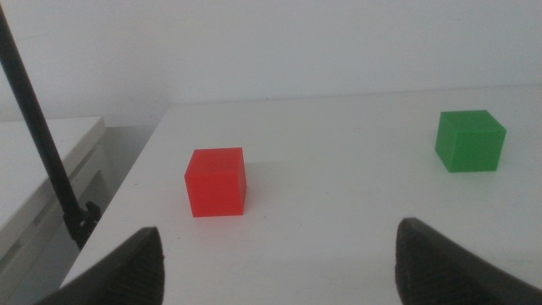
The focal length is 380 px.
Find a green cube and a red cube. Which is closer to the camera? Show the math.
Green cube: pixel (471, 132), depth ≈ 40.3 cm
Red cube: pixel (215, 178), depth ≈ 36.3 cm
Comparison: 36.3 < 40.3
Closer: red cube
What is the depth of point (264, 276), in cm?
32.1
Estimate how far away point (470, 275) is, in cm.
8.2
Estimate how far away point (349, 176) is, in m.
0.438
